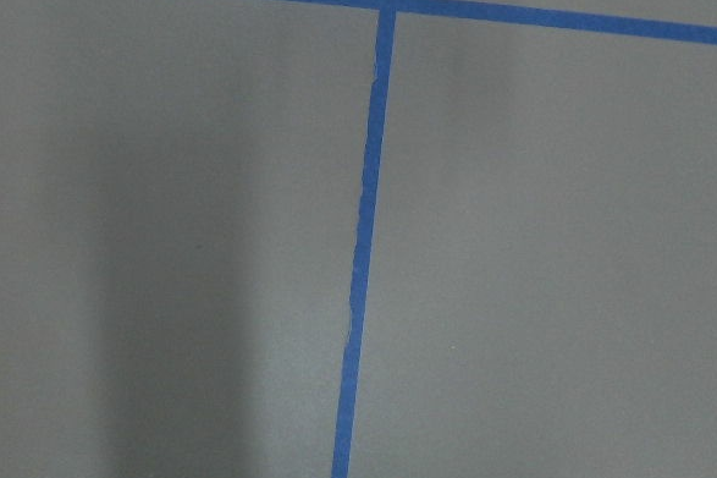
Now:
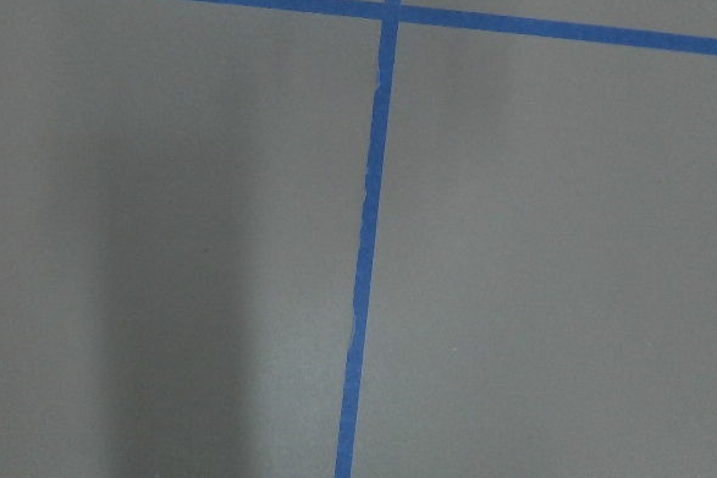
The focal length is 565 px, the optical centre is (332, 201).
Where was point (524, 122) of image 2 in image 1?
[526, 115]
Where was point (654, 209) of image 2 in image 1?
[658, 204]
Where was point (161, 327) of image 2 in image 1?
[155, 324]
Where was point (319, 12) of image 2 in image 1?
[315, 2]
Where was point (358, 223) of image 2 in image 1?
[355, 218]
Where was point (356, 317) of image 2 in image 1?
[353, 314]
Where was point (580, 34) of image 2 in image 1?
[584, 24]
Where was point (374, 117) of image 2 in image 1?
[371, 110]
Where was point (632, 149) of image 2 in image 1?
[636, 143]
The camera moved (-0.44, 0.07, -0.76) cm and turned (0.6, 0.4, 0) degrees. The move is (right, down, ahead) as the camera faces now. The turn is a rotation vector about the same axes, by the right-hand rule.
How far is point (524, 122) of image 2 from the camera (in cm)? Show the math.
In image 1: (526, 115)
Lens distortion: small
Without the rotation = (526, 115) rotated by (-0.6, -0.4, 0) degrees = (521, 121)
Parallax in x = 521 - 524 = -3 px, too small to triangulate
Depth ~ 34.3 cm
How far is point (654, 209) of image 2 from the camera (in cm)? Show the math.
In image 1: (658, 204)
Lens distortion: small
Without the rotation = (658, 204) rotated by (-0.6, -0.4, 0) degrees = (653, 210)
Parallax in x = 653 - 654 = -1 px, too small to triangulate
Depth ~ 34.9 cm
